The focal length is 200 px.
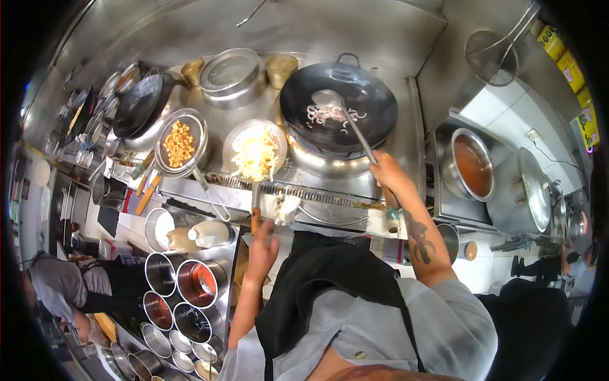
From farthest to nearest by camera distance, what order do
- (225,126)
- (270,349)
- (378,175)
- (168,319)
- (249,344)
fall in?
(225,126) > (168,319) > (378,175) > (249,344) > (270,349)

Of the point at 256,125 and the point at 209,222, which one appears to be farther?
the point at 256,125

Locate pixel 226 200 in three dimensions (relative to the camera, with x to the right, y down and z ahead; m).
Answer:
(-0.312, 0.024, 0.717)

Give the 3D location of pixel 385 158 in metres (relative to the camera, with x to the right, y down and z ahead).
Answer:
(0.188, -0.085, 0.430)

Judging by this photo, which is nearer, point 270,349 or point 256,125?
point 270,349

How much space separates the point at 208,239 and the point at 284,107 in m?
0.534

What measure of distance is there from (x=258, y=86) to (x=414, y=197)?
85.4 cm

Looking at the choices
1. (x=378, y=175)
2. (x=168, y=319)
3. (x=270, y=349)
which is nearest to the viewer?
(x=270, y=349)

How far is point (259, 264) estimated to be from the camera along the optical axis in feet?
1.465

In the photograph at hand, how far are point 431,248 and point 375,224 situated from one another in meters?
0.324

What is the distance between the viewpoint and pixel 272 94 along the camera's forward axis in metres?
0.894

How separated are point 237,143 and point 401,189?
2.137ft

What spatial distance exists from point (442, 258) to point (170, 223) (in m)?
0.850

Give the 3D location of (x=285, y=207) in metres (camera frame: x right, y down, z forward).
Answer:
(-0.070, 0.047, 0.660)

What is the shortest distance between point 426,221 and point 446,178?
0.400 m

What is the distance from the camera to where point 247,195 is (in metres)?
0.752

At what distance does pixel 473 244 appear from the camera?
3.405ft

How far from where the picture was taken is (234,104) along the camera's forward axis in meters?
0.877

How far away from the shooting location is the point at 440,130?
0.637m

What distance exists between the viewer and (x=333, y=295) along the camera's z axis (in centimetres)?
27.9

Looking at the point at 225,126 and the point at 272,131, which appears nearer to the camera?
the point at 272,131

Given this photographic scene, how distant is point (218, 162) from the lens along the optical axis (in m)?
0.807

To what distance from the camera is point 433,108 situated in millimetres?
785
